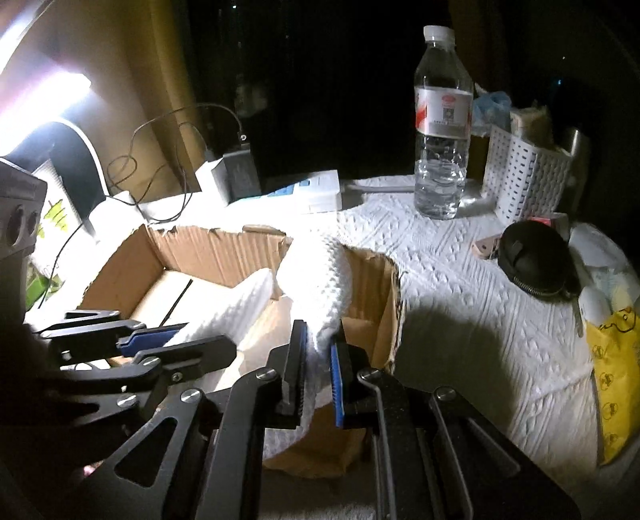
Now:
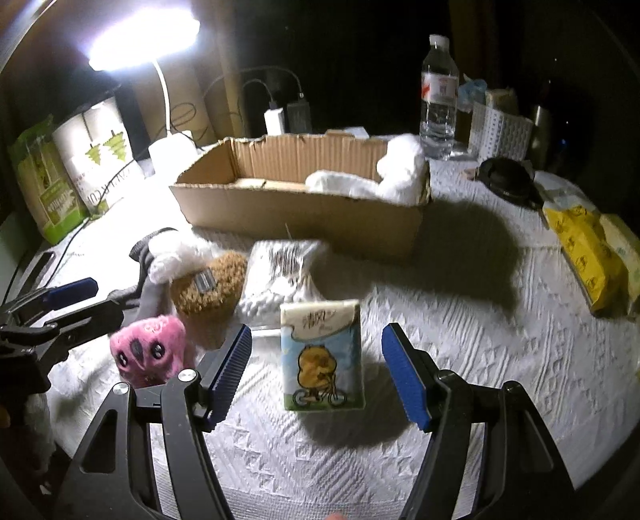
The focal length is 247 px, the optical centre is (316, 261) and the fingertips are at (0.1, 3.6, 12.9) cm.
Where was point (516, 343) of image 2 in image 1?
out of view
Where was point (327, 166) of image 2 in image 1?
[254, 271]
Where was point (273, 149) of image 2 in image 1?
[187, 243]
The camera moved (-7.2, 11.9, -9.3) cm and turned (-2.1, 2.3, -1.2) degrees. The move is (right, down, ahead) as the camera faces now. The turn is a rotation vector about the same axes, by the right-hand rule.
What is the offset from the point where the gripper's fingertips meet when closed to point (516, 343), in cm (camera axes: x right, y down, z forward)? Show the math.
In image 1: out of view, so can't triangulate
Estimated depth ~ 14.3 cm
Right of the camera ~ 16.2 cm
Down from the camera ~ 6.6 cm
Offset = (right, down, depth) - fingertips = (16.2, 6.6, 14.3) - (0.1, 3.6, 12.9) = (16.1, 3.0, 1.4) cm
If I closed now, would that point be between the fingertips? no
